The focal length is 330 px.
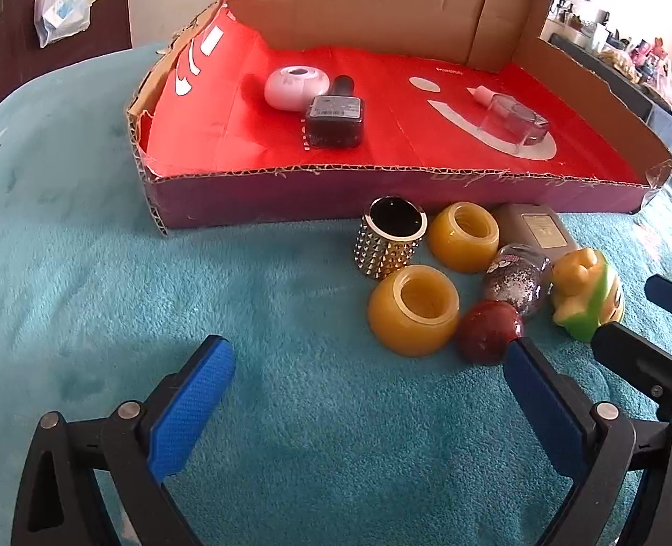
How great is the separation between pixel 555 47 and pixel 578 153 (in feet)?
0.452

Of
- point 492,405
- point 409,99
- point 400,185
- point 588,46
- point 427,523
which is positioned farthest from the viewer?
point 588,46

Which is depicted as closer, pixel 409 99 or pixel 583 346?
pixel 583 346

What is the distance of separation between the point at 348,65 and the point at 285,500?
32.5cm

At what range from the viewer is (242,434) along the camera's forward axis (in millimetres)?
101

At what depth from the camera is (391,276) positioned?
0.127 metres

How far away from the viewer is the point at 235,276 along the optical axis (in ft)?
0.446

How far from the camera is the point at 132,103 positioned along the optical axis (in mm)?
99

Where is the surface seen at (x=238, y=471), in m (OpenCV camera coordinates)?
(-0.033, 0.066, 0.093)

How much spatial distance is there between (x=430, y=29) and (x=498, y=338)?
1.143ft

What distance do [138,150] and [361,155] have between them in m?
0.125

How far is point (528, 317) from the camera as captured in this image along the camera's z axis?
12.4 centimetres

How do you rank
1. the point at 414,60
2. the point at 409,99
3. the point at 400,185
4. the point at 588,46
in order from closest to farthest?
the point at 400,185, the point at 409,99, the point at 414,60, the point at 588,46

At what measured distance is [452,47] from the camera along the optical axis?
30.6cm

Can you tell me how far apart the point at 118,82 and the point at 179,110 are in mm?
197

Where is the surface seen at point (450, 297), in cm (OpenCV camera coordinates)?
(4.4, 1.0, 12.2)

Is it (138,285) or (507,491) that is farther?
(138,285)

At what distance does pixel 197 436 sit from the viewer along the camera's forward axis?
8.4cm

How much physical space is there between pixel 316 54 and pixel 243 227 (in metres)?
0.241

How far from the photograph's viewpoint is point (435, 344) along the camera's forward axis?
11.9 centimetres

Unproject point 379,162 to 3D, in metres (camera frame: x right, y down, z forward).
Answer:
(0.025, -0.064, 0.183)

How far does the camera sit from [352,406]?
0.111 m

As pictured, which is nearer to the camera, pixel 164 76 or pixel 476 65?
pixel 164 76
